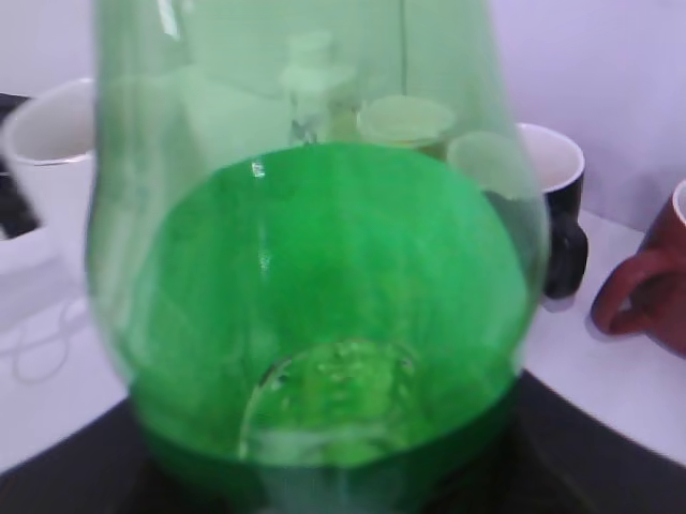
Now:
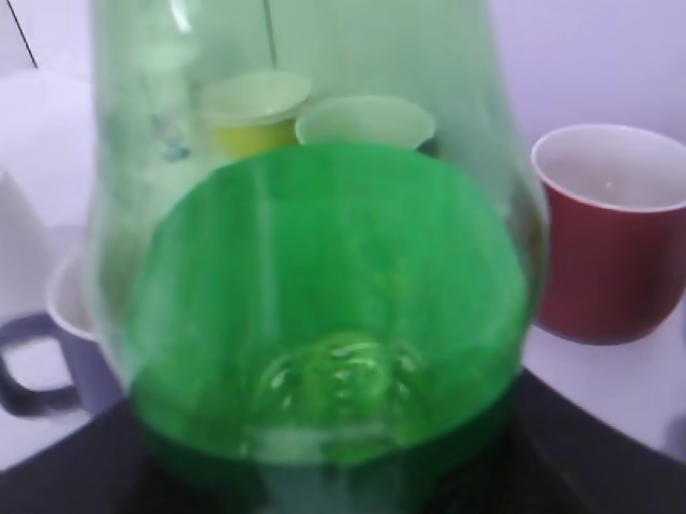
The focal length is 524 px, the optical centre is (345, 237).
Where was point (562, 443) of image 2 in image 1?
on the gripper
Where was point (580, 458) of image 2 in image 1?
on the gripper
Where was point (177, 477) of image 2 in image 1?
on the gripper
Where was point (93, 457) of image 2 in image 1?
on the gripper
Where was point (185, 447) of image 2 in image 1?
on the gripper
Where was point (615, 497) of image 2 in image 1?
on the gripper
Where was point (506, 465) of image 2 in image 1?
on the gripper
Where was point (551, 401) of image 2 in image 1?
on the gripper
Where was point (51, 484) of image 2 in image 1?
on the gripper
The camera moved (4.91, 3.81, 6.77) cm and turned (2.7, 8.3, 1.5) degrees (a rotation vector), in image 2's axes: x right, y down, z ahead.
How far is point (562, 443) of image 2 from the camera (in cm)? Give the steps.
In image 1: it moves with the camera, so can't triangulate
Estimated depth ≈ 6.8 cm
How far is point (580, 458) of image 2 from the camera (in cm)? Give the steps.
In image 1: it moves with the camera, so can't triangulate
Estimated depth ≈ 6.4 cm
